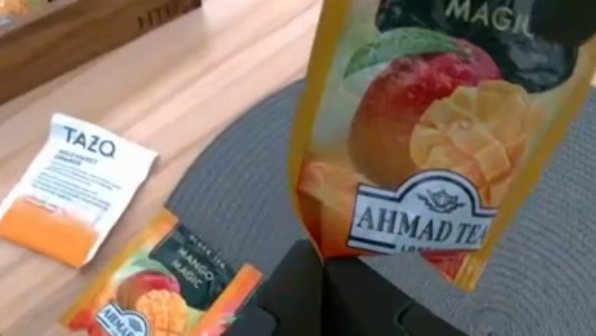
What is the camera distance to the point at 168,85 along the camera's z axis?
1.048 ft

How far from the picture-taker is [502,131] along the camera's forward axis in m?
0.10

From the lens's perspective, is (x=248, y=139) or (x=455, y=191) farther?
(x=248, y=139)

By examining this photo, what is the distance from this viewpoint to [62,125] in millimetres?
288

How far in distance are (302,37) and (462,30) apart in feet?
0.87

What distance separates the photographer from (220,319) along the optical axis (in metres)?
0.24

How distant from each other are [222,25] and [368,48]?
0.28 meters

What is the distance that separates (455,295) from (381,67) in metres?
0.20

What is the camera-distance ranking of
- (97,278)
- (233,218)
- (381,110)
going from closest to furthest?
(381,110) → (97,278) → (233,218)

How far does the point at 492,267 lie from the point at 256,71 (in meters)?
0.19

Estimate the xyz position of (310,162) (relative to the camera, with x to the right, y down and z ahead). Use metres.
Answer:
(0.002, -0.001, 0.095)

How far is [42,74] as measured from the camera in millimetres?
308

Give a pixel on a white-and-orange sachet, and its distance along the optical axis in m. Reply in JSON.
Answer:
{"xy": [70, 184], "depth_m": 0.276}

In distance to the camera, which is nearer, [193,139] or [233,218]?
[233,218]

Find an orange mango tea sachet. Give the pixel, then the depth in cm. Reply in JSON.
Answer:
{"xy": [439, 99], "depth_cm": 9.5}

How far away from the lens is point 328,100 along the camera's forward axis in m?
0.09

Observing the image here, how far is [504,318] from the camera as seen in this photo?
25.8 cm

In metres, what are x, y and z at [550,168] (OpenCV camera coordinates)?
(0.151, 0.001, 0.305)

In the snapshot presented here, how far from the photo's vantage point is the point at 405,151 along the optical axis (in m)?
0.10
